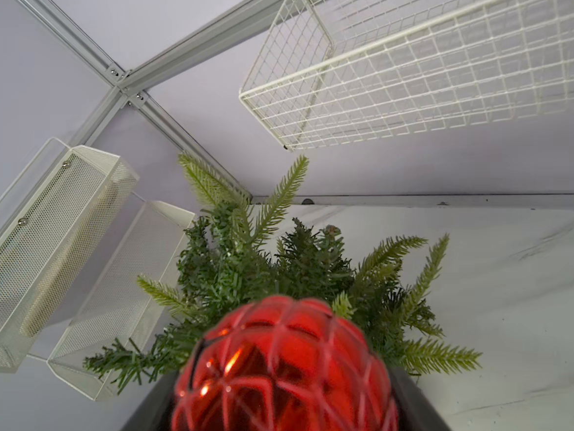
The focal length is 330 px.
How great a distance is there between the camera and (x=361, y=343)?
3.06 inches

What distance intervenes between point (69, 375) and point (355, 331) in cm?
64.5

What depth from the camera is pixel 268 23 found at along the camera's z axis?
395mm

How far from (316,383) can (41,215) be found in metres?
0.662

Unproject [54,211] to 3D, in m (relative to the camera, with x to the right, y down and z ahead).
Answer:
(-0.413, -0.007, 0.578)

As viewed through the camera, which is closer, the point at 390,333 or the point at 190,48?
the point at 390,333

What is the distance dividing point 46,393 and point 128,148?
45.2 centimetres

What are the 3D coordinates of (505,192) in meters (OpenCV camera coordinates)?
(0.337, -0.035, 0.517)

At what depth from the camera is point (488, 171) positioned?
0.496m

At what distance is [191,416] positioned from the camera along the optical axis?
68 millimetres

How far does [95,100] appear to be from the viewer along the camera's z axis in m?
0.643

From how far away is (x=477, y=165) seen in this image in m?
0.495

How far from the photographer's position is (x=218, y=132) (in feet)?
2.322

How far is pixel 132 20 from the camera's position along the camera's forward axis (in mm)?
525

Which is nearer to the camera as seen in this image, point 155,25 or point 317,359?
point 317,359

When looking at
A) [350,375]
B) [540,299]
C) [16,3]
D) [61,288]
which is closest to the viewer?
[350,375]

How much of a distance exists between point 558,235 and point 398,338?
0.347 metres

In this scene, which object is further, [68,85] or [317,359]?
[68,85]

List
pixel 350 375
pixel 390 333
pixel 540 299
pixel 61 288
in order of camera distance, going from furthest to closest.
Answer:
pixel 61 288 → pixel 540 299 → pixel 390 333 → pixel 350 375

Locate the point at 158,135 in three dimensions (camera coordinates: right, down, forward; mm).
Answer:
(-292, -170, 738)

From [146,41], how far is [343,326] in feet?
2.034

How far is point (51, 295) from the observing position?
19.25 inches

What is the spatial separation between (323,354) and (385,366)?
0.018 m
